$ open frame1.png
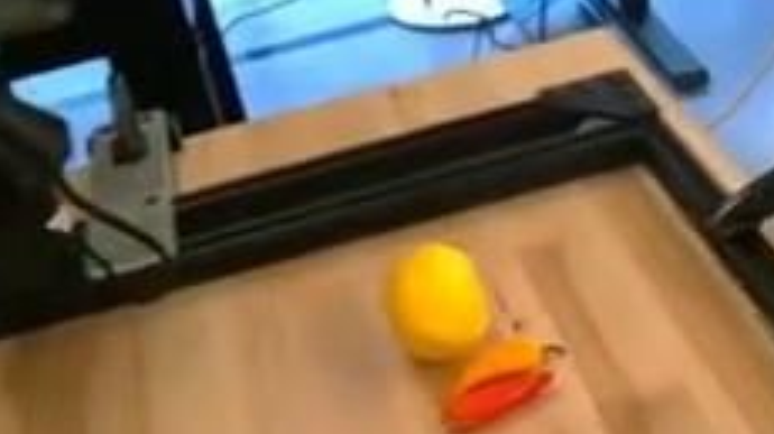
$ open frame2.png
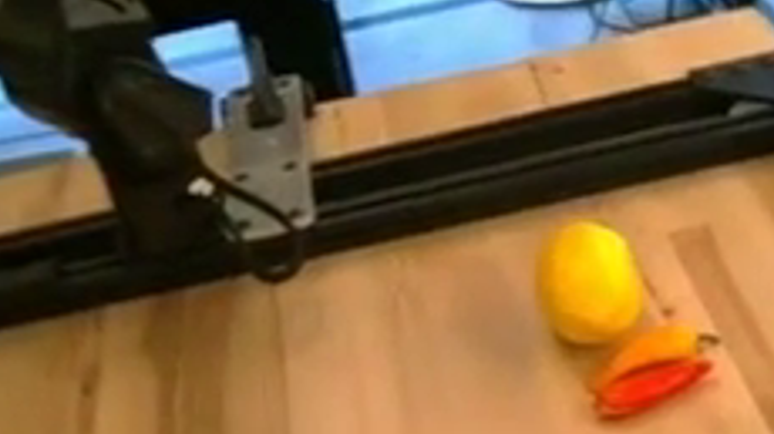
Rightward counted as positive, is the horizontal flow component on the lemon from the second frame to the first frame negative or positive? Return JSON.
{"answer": "negative"}
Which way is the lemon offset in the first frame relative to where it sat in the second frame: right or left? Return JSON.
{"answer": "left"}
